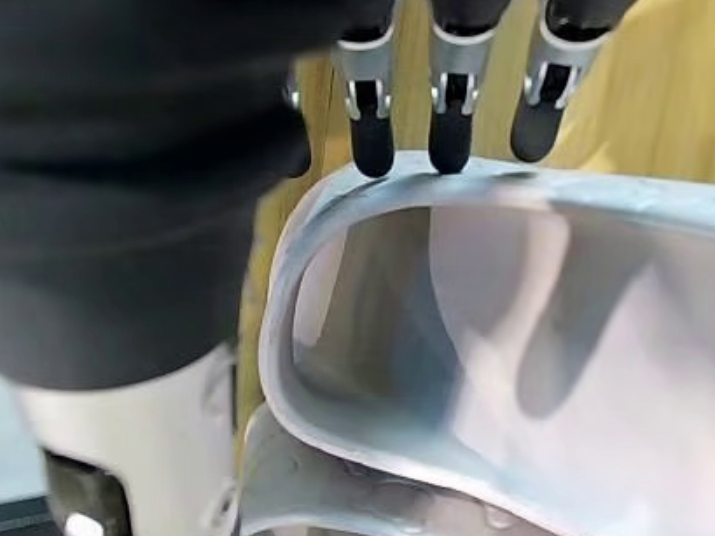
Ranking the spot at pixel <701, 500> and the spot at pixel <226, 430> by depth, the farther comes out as the spot at pixel <701, 500>.
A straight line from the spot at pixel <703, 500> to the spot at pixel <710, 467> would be 7 millimeters long.
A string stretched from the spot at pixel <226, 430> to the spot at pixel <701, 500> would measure 112 millimeters.
